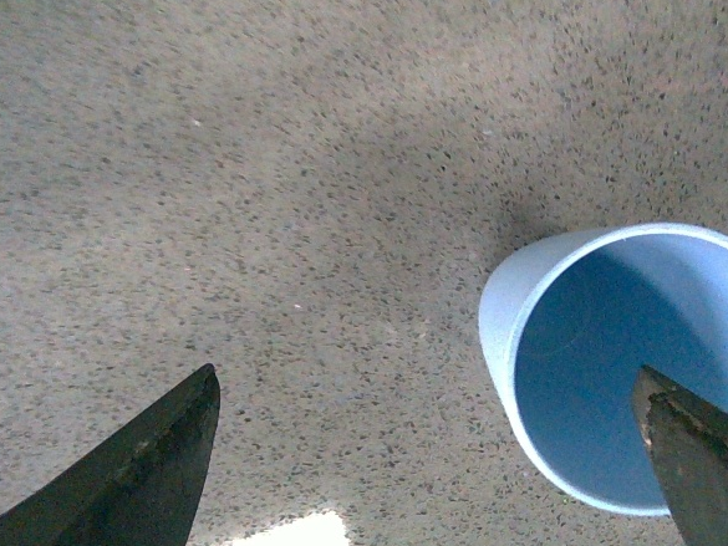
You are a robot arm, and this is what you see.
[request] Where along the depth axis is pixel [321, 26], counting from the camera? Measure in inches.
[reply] 9.1
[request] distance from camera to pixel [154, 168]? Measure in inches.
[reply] 9.4
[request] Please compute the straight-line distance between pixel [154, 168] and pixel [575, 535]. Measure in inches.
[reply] 10.5
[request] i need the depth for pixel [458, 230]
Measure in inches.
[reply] 9.1
